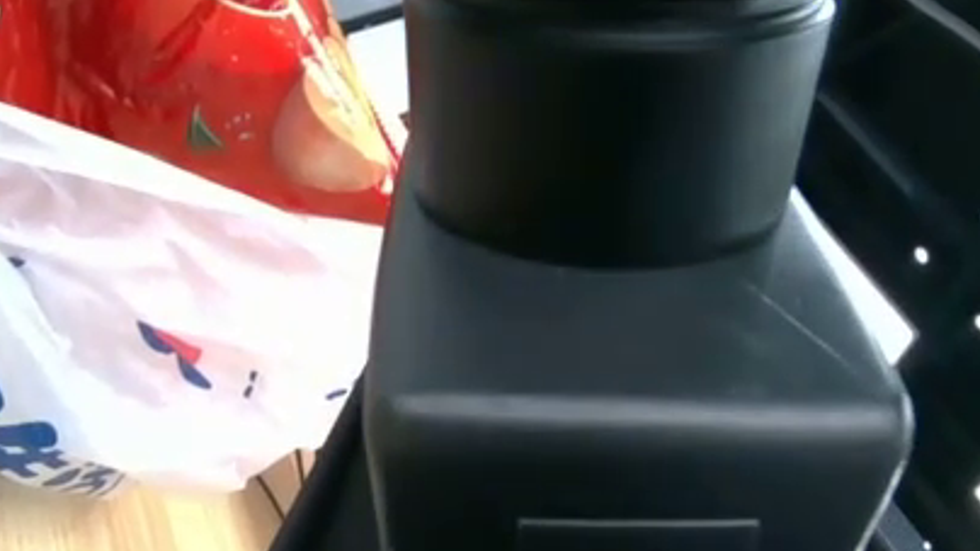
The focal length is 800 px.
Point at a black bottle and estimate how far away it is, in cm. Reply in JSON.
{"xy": [639, 416], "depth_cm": 5.4}
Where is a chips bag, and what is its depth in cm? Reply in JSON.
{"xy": [166, 44], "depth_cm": 20.5}
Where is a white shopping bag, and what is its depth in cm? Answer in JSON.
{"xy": [100, 314], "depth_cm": 17.7}
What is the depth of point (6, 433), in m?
0.162
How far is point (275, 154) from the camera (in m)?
0.241
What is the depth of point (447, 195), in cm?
6.6
